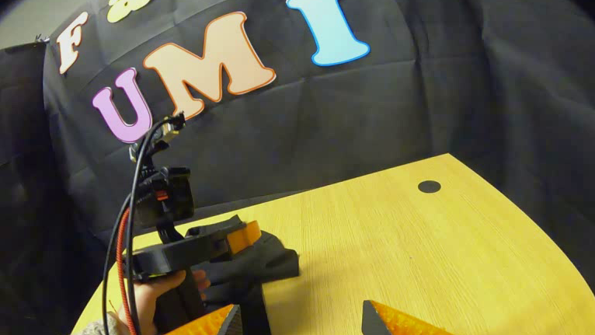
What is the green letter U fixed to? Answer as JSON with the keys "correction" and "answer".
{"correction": "The letter U is purple, not green.", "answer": "a black cloth backdrop"}

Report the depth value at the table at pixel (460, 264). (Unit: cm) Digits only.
32.3

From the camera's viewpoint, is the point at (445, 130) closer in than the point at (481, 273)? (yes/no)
No

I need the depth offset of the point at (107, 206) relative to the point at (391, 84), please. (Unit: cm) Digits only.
23.8

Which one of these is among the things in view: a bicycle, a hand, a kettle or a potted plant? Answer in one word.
Hand

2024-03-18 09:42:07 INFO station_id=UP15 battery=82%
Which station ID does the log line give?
The log line gives the station ID as UP15.

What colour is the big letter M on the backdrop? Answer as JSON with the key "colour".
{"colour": "orange"}

